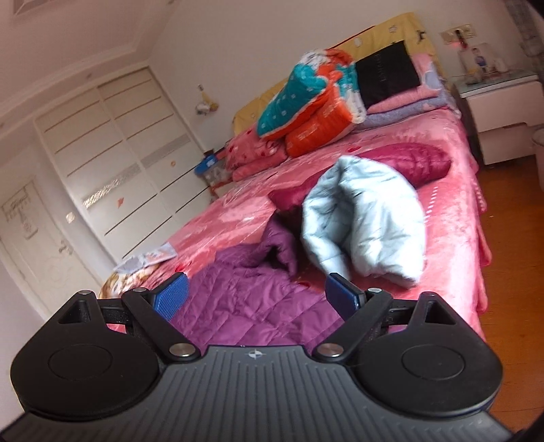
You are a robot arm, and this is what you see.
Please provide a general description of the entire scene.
The photo shows a tilted view of a bedroom, with a bed covered in a pink sheet. Purple, dark red and light grey-blue garments are spread on the bed, and colourful pillows or folded fabrics are piled towards its far end. Pale cabinet-like panels stand on the left, a brownish floor is visible on the right, and two black gripper fingers appear at the bottom.
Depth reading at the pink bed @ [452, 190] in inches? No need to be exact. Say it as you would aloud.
Eighteen inches.
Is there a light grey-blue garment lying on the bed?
Yes, a light grey-blue garment is lying on the bed.
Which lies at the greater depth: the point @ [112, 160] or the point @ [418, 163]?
The point @ [112, 160].
